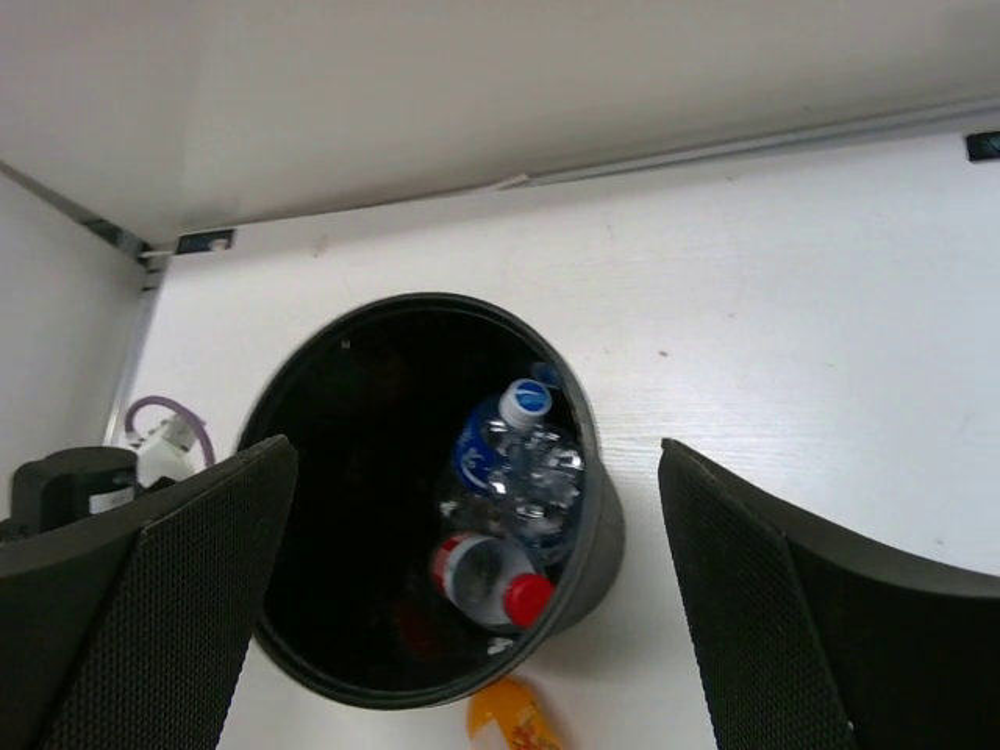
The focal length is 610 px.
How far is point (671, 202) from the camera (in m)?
0.653
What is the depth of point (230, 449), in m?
0.746
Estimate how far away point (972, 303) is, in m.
0.522
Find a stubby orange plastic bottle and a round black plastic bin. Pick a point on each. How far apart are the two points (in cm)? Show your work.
Stubby orange plastic bottle: at (505, 714), depth ≈ 48.5 cm
Round black plastic bin: at (372, 399), depth ≈ 46.2 cm
Offset across the image ≈ 27.2 cm
Depth offset = 48.5 - 46.2 = 2.3 cm
Straight-line distance = sqrt(offset across the image^2 + depth offset^2) = sqrt(27.2^2 + 2.3^2) = 27.3 cm
